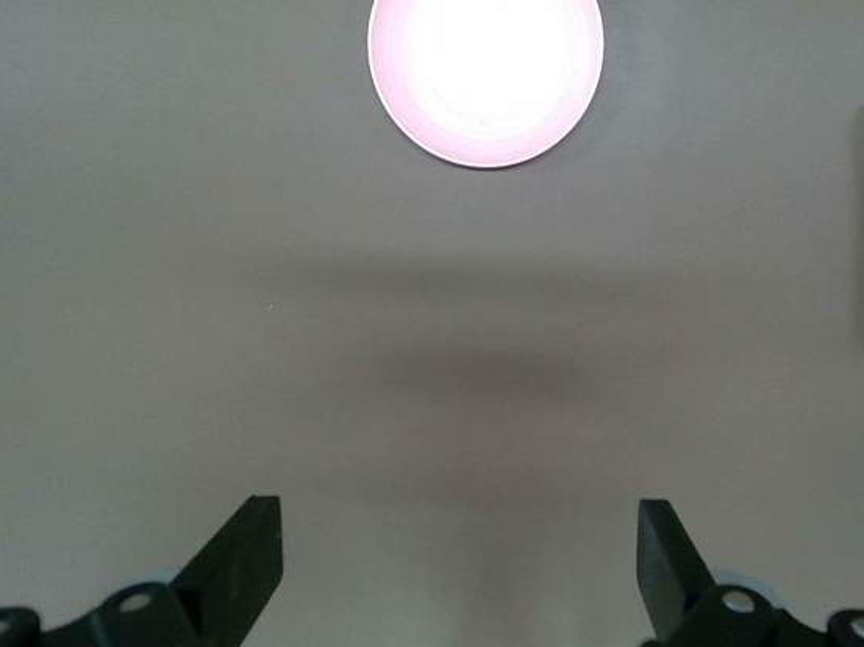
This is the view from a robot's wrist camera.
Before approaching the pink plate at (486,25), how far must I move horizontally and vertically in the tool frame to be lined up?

2mm to the left and 249mm up

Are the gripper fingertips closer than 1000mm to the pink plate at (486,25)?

Yep

